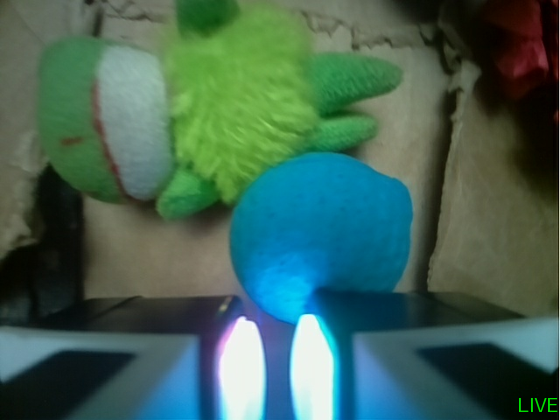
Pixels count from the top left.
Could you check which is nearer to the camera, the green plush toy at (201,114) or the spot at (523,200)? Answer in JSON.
{"result": "green plush toy at (201,114)"}
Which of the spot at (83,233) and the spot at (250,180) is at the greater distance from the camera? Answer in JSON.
{"result": "spot at (83,233)"}
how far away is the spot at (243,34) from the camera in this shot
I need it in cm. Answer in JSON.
{"result_cm": 5.6}
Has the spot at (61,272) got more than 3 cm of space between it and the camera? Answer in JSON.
{"result": true}
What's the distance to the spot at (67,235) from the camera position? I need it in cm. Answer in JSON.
{"result_cm": 7.8}
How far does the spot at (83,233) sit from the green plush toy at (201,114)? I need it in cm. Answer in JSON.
{"result_cm": 5.5}
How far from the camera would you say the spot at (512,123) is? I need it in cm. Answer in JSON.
{"result_cm": 7.9}
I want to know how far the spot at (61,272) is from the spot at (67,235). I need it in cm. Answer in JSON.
{"result_cm": 1.0}
